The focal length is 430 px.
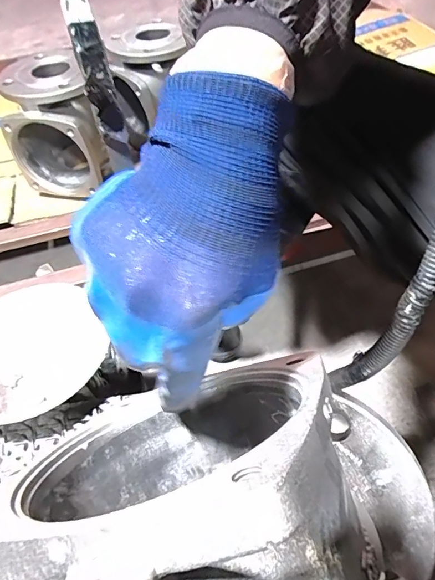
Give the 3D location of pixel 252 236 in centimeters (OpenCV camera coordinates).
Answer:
(1.5, -2.3, 18.4)

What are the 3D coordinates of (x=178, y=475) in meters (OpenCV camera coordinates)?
(-0.024, 0.117, 0.270)

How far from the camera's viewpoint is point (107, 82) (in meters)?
0.20

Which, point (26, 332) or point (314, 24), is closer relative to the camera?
point (314, 24)

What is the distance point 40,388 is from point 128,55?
60.4 centimetres

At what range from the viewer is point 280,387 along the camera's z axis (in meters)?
0.24

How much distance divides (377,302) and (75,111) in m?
0.61

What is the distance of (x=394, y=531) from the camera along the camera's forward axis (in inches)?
10.18

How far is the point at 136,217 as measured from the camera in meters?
0.18

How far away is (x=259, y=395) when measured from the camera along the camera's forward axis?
10.08 inches

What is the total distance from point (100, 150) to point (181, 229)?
67.1 cm

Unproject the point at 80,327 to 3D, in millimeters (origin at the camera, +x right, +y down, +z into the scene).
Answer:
(-141, 38, 442)

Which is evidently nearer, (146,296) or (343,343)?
(146,296)

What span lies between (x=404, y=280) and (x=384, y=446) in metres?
0.22

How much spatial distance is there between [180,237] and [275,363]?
0.362ft

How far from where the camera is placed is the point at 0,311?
0.47 metres

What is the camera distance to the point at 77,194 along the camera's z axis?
0.79 meters

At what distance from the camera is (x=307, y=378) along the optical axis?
0.683ft

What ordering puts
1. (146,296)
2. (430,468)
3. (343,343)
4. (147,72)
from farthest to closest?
(147,72) → (343,343) → (430,468) → (146,296)

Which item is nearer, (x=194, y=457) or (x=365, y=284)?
(x=194, y=457)

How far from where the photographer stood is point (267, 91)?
0.18m

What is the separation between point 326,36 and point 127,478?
265 millimetres

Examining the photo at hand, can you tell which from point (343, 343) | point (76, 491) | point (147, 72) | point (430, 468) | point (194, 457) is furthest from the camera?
point (147, 72)
